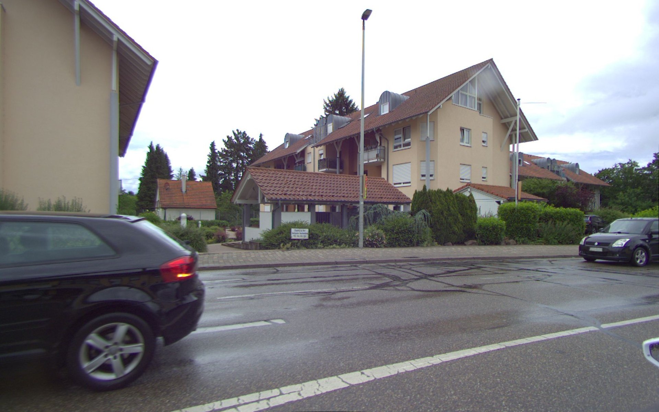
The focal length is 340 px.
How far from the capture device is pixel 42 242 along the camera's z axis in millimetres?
2936

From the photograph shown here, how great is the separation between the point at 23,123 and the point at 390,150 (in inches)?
862

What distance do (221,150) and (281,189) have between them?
65653mm

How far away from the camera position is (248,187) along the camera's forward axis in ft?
56.4

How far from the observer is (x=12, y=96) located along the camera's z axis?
13624mm

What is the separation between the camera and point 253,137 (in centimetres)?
7689

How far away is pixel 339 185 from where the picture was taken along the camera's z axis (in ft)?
55.9

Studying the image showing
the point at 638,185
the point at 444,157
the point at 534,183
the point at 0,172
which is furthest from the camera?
the point at 638,185

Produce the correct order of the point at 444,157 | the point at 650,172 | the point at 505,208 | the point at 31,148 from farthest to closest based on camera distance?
the point at 650,172
the point at 444,157
the point at 505,208
the point at 31,148

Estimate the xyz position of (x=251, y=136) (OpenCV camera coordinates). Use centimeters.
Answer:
(-1815, -1559, 7608)

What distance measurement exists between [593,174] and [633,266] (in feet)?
227

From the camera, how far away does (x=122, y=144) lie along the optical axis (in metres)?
35.2

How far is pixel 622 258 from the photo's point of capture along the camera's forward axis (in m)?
11.2

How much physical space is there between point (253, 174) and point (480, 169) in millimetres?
20293

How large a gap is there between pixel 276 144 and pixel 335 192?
125 ft

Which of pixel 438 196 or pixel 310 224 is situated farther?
pixel 438 196

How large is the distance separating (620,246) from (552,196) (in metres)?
25.9

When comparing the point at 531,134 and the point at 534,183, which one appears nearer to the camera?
the point at 531,134

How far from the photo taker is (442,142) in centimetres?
2517

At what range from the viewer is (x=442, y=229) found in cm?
1619

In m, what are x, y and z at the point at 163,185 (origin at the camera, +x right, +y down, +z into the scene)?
(-25.62, -3.32, 51.48)

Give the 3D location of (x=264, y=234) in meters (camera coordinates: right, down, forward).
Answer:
(-2.68, 0.99, 13.39)

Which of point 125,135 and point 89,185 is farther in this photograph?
point 125,135
